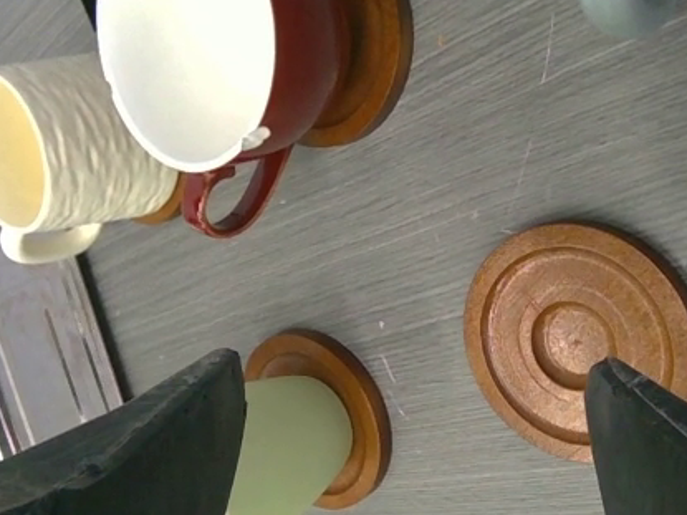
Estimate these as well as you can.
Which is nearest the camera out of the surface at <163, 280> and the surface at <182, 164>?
Pretty sure it's the surface at <182, 164>.
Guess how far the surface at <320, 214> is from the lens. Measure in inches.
Roughly 15.7 inches.
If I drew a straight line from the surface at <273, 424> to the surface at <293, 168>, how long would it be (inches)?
5.5 inches or so.
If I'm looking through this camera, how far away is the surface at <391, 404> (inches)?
I'd say 15.6 inches.
